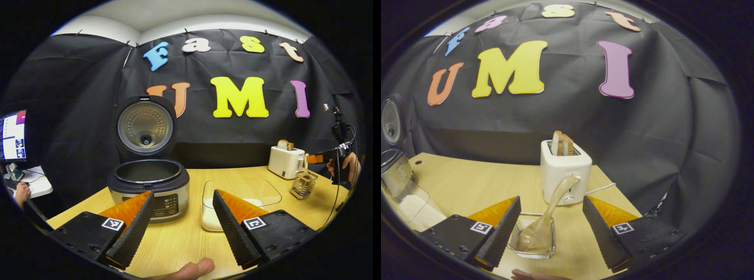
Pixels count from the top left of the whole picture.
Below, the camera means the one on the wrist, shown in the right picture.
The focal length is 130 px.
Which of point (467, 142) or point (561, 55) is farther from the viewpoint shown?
point (467, 142)

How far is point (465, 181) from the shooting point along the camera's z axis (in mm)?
345

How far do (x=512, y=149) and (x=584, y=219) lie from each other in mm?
430

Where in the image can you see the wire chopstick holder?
(534, 240)

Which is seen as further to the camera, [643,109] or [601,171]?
[601,171]

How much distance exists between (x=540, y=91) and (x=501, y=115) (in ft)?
0.637

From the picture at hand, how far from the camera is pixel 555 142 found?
0.394 m

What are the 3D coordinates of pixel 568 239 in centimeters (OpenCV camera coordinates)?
(1.3, 24.6, 20.0)

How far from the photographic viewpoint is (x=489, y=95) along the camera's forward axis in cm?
45.1

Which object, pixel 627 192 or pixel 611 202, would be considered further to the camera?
pixel 627 192

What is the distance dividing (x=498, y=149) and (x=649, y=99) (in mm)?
727

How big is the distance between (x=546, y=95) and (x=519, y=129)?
0.609 feet

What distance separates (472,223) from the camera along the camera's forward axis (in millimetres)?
52

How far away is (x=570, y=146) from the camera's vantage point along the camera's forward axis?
14.29 inches

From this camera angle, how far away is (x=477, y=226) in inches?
1.98

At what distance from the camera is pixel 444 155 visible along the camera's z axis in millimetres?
509

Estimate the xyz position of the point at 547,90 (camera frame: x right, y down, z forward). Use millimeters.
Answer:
(-69, -216, 447)

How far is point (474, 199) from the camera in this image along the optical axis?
0.885ft
